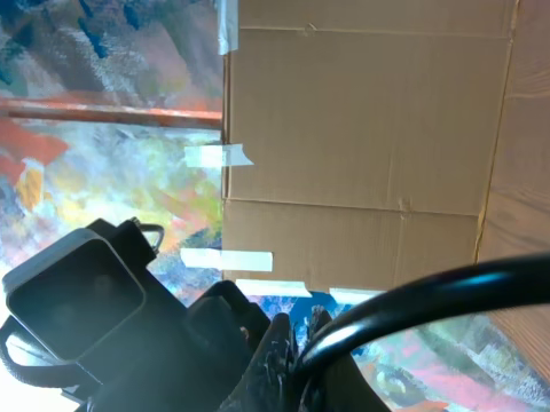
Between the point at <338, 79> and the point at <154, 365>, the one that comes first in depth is the point at <154, 365>.
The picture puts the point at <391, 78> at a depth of 791 mm.
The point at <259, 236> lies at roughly 917 mm from the camera.
